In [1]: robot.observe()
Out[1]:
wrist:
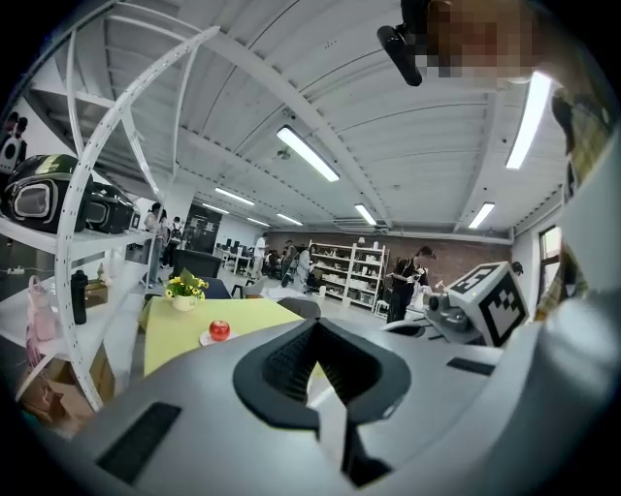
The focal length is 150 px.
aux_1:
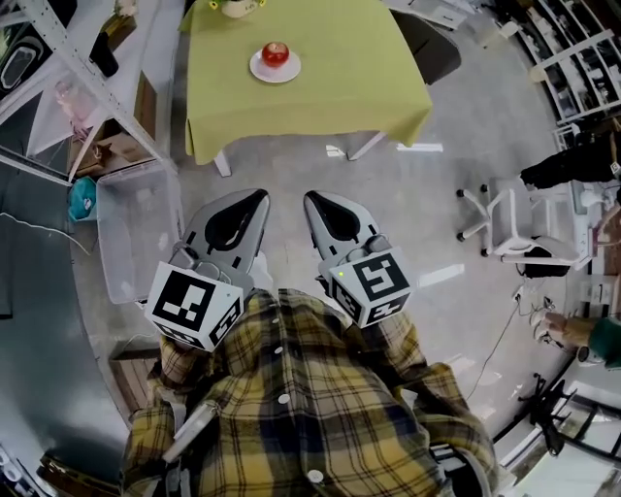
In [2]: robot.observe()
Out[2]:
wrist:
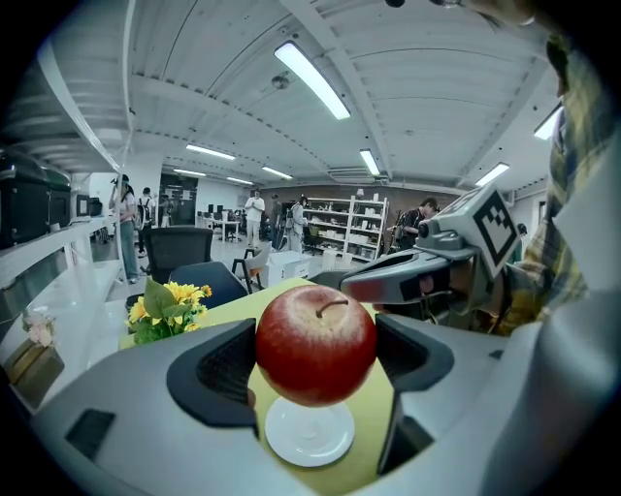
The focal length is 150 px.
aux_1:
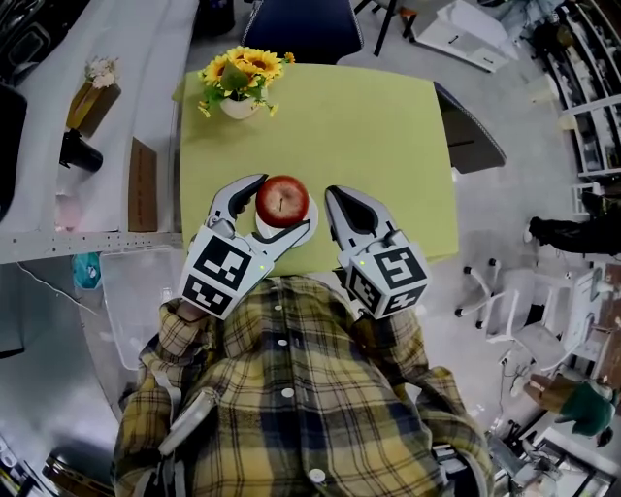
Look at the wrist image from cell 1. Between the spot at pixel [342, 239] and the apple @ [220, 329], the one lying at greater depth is the spot at pixel [342, 239].
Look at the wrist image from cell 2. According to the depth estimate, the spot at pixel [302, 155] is 3.5 meters from the camera.
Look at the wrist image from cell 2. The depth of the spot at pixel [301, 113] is 2.0 meters.
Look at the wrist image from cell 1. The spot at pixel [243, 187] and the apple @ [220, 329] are 4.6 meters apart.
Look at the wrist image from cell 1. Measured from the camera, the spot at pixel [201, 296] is 0.6 meters away.
